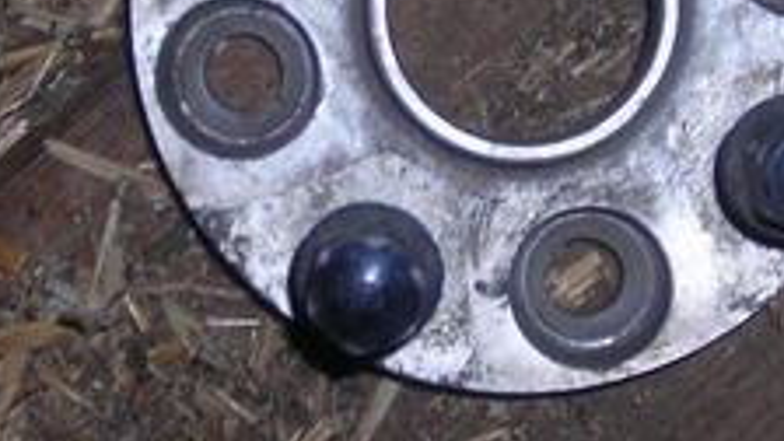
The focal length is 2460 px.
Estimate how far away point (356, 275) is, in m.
0.41
